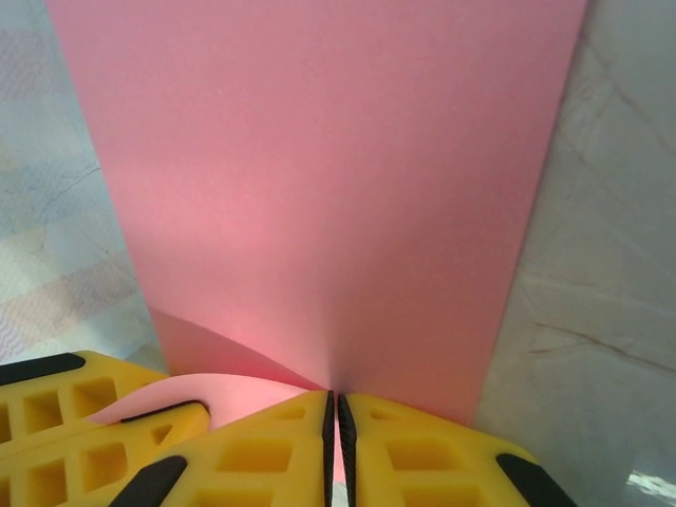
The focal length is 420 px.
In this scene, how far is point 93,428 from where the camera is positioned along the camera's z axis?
108 mm

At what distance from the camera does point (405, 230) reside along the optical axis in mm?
65

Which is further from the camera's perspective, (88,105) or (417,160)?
(88,105)

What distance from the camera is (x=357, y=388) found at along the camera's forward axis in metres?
0.087

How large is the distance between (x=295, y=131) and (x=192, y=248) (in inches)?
1.77

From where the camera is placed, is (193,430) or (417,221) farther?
(193,430)

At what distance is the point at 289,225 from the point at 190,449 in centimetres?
4.1

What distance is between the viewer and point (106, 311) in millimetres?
155

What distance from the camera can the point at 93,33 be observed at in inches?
3.33

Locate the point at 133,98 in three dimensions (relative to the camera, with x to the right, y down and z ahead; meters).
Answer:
(-0.042, -0.033, 0.087)

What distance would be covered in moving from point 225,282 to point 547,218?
0.070 meters

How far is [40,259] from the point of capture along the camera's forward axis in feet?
0.573

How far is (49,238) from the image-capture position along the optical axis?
0.520 ft

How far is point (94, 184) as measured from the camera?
0.119 metres

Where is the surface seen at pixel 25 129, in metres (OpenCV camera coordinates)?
(-0.098, -0.040, 0.131)

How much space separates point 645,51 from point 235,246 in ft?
0.242

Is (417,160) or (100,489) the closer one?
(417,160)

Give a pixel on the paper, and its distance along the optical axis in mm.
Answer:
(318, 190), 71 mm
